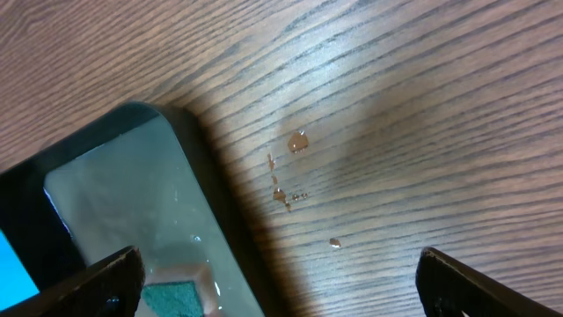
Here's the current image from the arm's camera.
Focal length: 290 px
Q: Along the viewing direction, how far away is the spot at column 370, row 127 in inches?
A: 7.1
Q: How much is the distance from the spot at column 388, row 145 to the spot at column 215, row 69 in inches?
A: 4.9
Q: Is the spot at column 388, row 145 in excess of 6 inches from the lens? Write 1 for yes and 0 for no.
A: 1
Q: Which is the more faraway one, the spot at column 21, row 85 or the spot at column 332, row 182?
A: spot at column 21, row 85
